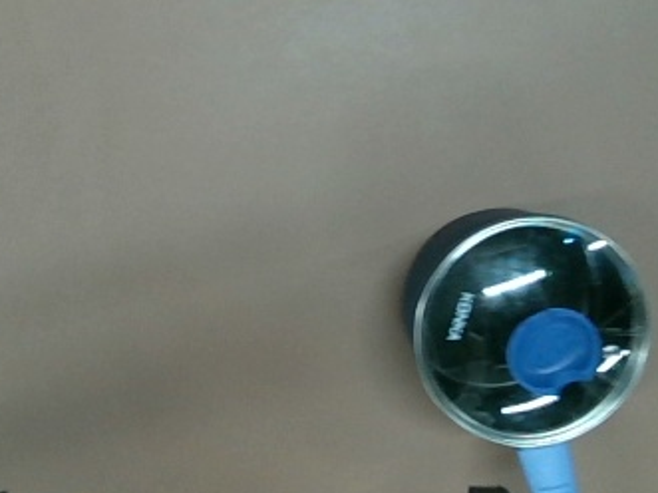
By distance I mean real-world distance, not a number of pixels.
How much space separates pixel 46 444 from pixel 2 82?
305mm

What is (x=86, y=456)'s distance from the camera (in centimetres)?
65.2

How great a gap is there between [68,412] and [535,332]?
38.7cm

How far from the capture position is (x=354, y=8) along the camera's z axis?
0.608 meters

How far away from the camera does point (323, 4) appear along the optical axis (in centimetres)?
60.5

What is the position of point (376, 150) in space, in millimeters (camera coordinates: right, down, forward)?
(38, -79, 627)

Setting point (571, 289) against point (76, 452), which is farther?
point (76, 452)

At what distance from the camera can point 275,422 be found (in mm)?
659

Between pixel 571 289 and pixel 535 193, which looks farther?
pixel 535 193

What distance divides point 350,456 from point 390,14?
371mm

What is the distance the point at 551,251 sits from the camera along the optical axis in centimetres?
55.2

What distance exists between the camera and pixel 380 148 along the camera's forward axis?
0.627 meters

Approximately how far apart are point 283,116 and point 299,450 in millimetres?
284

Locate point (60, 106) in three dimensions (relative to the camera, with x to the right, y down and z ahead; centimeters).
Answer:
(-21.6, -11.3, 60.5)

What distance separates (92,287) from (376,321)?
0.780 ft

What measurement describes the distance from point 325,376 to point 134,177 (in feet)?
0.753

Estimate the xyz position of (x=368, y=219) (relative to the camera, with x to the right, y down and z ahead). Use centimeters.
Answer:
(3.2, -2.2, 63.5)

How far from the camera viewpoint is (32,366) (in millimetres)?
637

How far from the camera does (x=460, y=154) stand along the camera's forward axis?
2.074ft

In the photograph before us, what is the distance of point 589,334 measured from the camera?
0.530 metres

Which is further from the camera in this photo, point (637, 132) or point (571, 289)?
point (637, 132)
